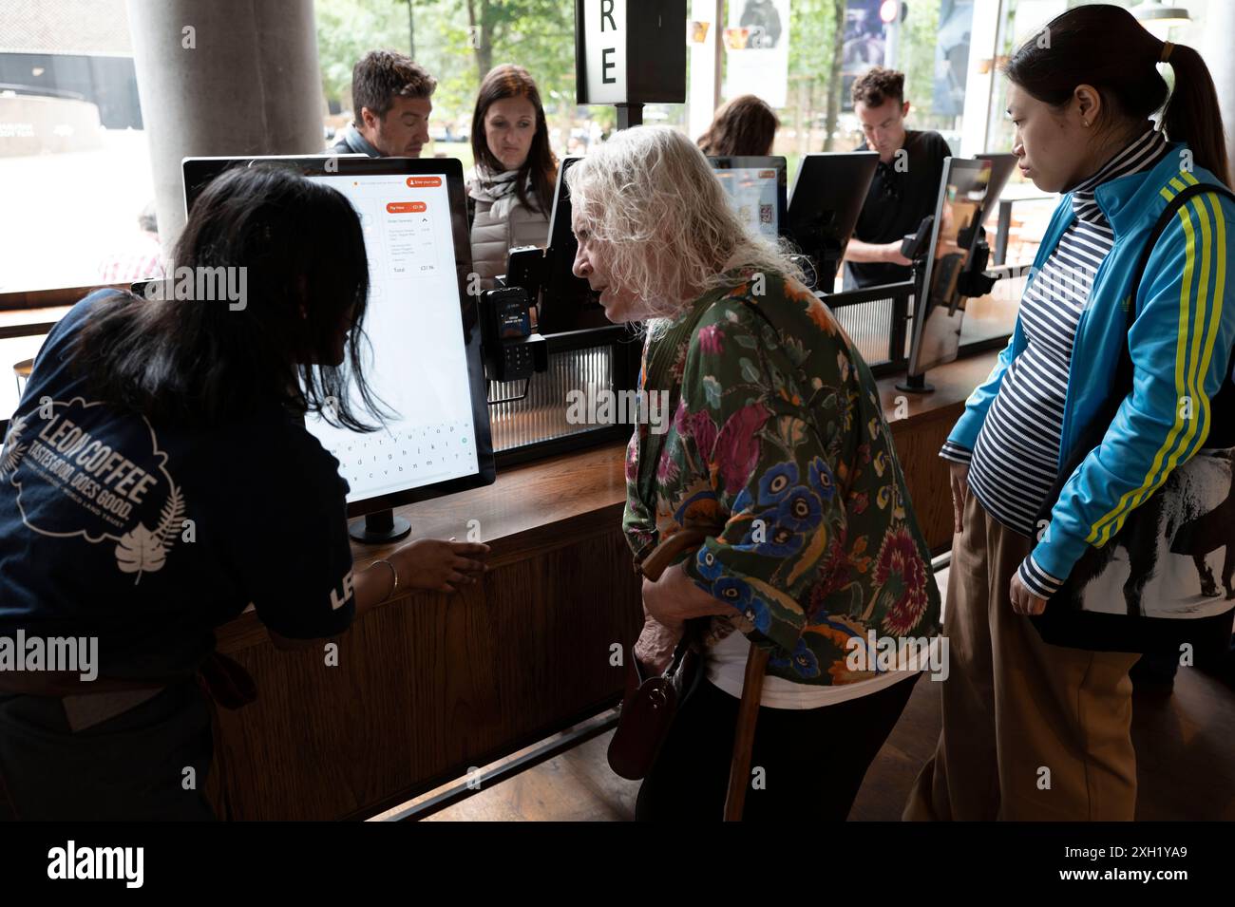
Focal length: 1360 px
- est. distance the black trousers at (781, 750) to the elderly woman with white curly hair at (754, 487) (metres): 0.40
- Euclidean the walking cane at (748, 683)–the beige trousers at (1020, 705) (metres): 0.67
- the elderly woman with white curly hair at (754, 487) or the point at (952, 232) in front: elderly woman with white curly hair at (754, 487)
- lens-to-beige trousers at (1020, 705) distance (metres): 2.22
- est. distance the wooden counter at (485, 637) to the point at (952, 232) (metres): 1.38
